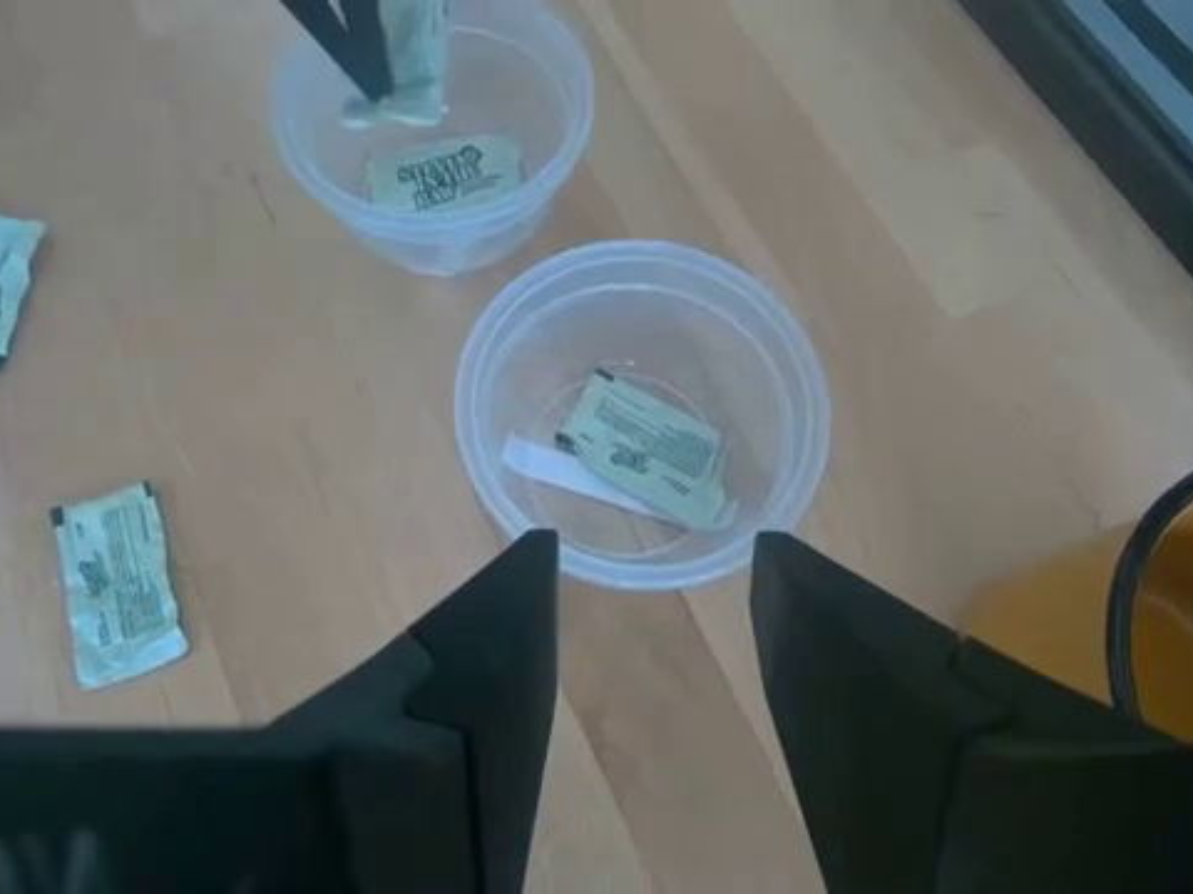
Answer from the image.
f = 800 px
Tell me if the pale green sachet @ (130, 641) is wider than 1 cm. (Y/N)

Y

